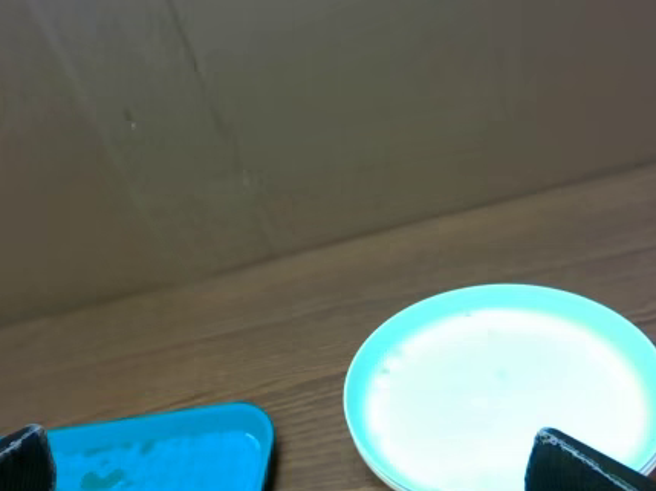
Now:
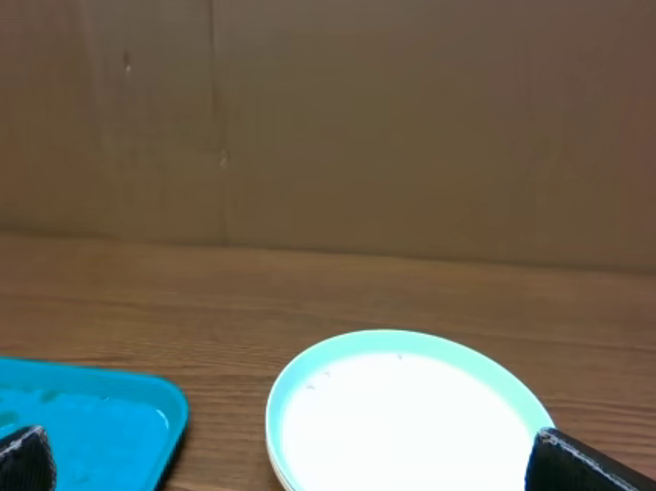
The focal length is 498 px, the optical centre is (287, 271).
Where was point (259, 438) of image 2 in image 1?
[346, 435]
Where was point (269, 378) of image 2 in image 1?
[344, 374]
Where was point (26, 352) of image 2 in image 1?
[119, 412]
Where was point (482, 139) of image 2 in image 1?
[491, 70]
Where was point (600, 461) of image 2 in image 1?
on the gripper
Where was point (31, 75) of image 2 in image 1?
[54, 162]
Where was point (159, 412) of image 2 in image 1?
[248, 435]
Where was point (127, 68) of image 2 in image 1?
[132, 125]
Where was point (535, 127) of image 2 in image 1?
[544, 37]
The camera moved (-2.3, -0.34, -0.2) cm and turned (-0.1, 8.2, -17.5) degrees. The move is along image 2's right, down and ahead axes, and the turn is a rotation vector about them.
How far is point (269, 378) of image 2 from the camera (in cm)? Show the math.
In image 1: (344, 374)
Lens distortion: small
With the camera's turn undone = (344, 374) rotated by (0.1, -8.2, 17.5) degrees = (240, 374)
Parallax in x = 240 - 269 = -29 px
Pixels from centre = 240 - 287 = -47 px
Depth = (focal length * move right - pixels from centre * move ahead) / parallax = (498 * (-2.3) - (-47) * (-0.2)) / (-29) = (-1145.4 - 9.4) / (-29) = -1154.8 / (-29) = 39.8 cm
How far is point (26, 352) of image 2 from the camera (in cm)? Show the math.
In image 1: (119, 412)
Lens distortion: small
With the camera's turn undone = (119, 412) rotated by (0.1, -8.2, 17.5) degrees = (-2, 348)
Parallax in x = -2 - 26 = -28 px
Pixels from centre = -2 - 287 = -289 px
Depth = (focal length * move right - pixels from centre * move ahead) / parallax = (498 * (-2.3) - (-289) * (-0.2)) / (-28) = (-1145.4 - 57.8) / (-28) = -1203.2 / (-28) = 43.0 cm
